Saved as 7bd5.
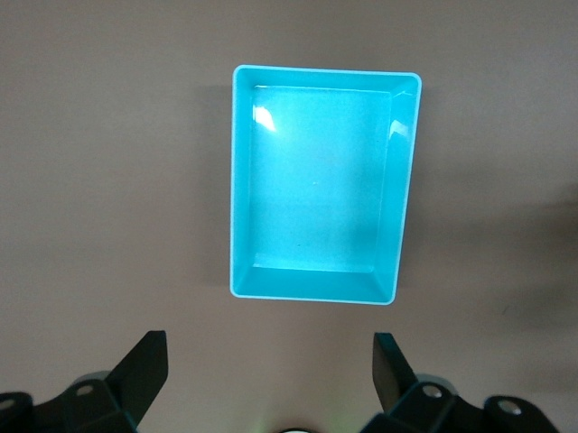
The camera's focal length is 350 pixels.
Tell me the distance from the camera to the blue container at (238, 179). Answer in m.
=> 0.498 meters
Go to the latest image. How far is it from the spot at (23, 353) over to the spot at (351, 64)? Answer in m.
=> 0.786 meters
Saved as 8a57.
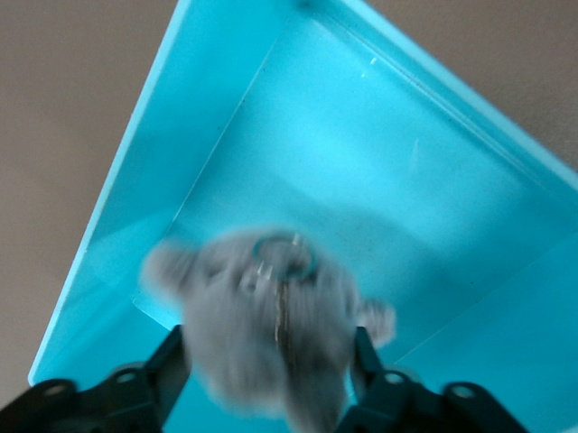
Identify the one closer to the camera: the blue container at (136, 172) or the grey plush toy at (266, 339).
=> The grey plush toy
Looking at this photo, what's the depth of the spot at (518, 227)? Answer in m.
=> 0.227 meters
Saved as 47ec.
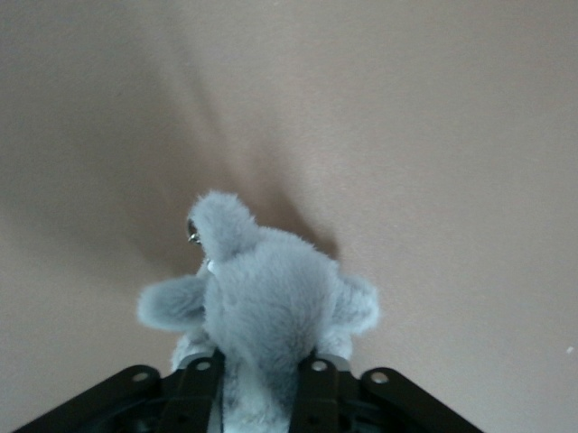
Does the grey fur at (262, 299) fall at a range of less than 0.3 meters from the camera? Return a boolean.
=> True
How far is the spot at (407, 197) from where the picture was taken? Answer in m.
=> 0.175 meters
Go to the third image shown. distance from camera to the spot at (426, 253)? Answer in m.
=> 0.188 meters
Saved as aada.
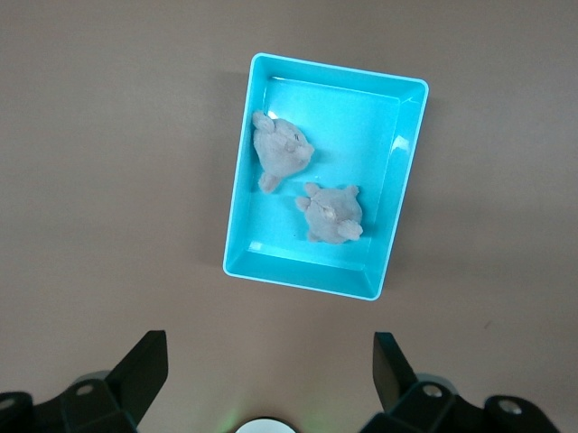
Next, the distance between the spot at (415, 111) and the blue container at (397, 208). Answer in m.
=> 0.141 meters
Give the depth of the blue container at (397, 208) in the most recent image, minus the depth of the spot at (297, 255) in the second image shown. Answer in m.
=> 0.330 meters
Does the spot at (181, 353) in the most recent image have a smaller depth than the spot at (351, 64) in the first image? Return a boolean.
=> False
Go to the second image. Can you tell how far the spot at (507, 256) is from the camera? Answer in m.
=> 0.236 meters
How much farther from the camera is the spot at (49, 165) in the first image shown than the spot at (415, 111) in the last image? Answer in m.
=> 0.075 meters
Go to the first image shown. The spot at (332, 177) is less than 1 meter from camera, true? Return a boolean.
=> True
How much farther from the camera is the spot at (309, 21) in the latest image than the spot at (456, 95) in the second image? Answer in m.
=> 0.356 meters
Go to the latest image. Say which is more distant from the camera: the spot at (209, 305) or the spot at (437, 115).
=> The spot at (209, 305)
